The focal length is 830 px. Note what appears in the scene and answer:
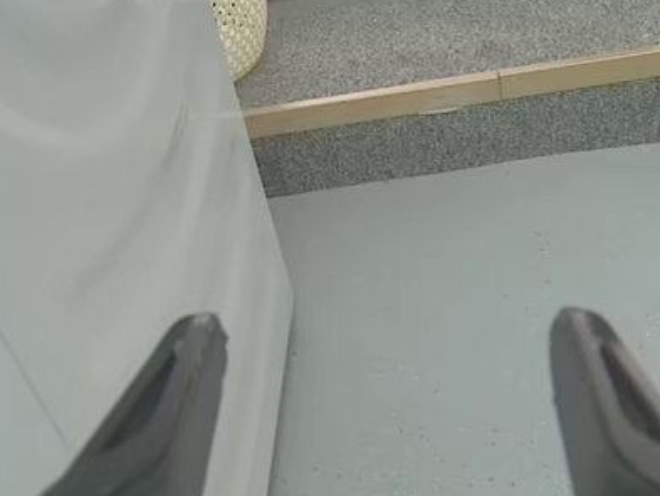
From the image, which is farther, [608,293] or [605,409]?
[608,293]

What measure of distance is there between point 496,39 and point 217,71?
0.486 metres

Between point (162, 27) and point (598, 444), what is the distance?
51.0cm

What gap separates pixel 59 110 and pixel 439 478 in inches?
17.29

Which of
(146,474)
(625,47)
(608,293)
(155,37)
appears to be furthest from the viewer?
(625,47)

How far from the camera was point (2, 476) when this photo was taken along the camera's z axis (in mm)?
332

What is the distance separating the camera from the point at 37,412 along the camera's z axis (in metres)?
0.360

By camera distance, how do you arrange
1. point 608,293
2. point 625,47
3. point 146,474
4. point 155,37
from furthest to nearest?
point 625,47 → point 608,293 → point 155,37 → point 146,474

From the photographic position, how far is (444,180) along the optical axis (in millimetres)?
1032

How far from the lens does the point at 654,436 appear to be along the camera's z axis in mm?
89

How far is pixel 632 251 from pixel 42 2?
65.9cm

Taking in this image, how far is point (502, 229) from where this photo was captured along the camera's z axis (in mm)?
929

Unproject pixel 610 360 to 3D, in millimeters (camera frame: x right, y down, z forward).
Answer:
(35, 14, 101)

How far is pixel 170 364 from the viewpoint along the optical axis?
0.356 feet

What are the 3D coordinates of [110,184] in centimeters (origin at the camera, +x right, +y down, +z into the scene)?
(-11.8, -3.4, 45.1)

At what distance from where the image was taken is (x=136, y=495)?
3.53 inches

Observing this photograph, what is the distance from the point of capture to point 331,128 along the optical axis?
1.012 metres

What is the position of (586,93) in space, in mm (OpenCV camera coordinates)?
(308, -185, 967)

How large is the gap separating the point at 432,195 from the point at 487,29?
9.44 inches

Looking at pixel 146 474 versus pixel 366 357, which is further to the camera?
pixel 366 357

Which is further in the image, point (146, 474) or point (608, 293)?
point (608, 293)

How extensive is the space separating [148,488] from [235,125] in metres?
0.646

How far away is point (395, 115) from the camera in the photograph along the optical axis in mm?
997
